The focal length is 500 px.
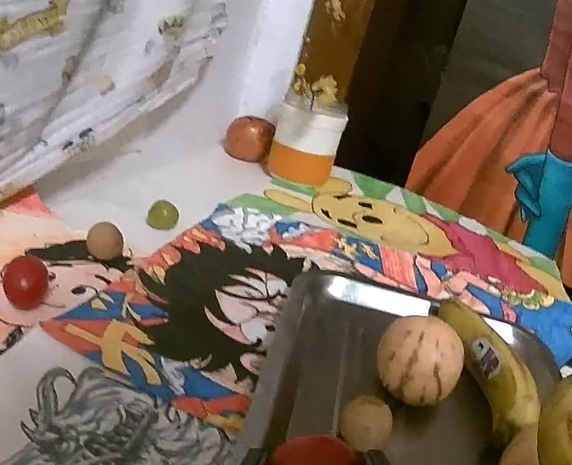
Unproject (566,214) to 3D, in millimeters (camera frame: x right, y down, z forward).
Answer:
(504, -54, 802)

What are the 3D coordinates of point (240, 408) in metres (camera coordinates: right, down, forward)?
(-0.024, 0.089, 0.241)

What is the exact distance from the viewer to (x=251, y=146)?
64.8 centimetres

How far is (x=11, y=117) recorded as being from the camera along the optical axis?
307mm

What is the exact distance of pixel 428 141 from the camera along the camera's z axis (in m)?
0.862

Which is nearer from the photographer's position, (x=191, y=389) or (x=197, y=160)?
(x=191, y=389)

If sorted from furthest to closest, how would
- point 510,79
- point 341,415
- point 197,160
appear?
point 510,79
point 197,160
point 341,415

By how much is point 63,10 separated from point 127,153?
21.7cm

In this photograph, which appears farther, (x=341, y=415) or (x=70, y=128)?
(x=70, y=128)

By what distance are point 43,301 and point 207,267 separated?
0.422 ft

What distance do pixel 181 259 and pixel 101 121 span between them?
0.153 meters

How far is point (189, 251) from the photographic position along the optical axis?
388mm

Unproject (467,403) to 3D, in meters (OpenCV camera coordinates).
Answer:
(0.115, 0.105, 0.284)

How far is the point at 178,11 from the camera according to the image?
0.435m

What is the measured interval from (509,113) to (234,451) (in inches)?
30.94

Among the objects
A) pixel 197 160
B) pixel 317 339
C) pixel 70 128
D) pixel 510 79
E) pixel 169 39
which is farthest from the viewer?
pixel 510 79

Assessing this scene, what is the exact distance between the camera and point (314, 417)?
247mm

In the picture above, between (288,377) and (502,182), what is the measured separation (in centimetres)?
71.2

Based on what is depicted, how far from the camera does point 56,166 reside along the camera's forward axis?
1.243 feet

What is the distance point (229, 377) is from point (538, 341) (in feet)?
0.824

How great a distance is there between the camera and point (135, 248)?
14.69 inches

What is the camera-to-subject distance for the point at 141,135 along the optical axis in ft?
1.719
